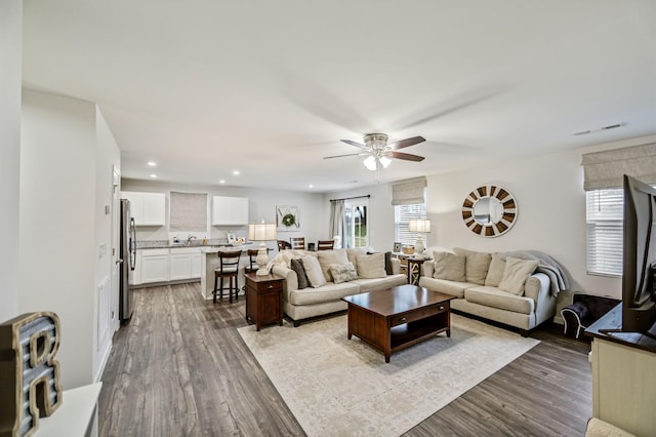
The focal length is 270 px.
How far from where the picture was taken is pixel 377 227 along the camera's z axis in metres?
7.29

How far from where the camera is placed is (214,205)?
719 cm

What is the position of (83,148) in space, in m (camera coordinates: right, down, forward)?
(-2.15, -0.62, 2.36)

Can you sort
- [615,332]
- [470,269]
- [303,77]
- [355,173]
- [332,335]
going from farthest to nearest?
[355,173] > [470,269] > [332,335] > [303,77] > [615,332]

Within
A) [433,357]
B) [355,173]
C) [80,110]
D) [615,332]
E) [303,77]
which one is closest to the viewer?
[615,332]

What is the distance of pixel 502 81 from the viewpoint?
79.5 inches

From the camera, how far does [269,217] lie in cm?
841

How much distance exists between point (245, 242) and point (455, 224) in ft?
17.7

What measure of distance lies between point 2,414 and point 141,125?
2.87m

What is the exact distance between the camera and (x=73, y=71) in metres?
1.91

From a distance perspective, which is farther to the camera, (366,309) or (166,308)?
(166,308)

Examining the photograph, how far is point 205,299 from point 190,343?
6.49 feet

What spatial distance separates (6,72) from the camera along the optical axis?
1.04m

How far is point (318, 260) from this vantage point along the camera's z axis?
4.61m

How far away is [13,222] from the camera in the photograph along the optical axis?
1096 millimetres

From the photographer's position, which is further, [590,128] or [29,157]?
[590,128]

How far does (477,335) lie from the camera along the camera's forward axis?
3500mm

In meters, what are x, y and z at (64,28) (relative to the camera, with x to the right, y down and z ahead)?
(-1.46, -1.05, 1.48)

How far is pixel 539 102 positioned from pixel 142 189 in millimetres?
7691

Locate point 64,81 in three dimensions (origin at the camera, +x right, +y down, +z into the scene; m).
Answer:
(-2.02, -1.05, 2.05)

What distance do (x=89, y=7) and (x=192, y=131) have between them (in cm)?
185

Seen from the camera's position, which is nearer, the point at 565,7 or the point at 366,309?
the point at 565,7

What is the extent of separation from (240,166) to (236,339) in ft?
9.76
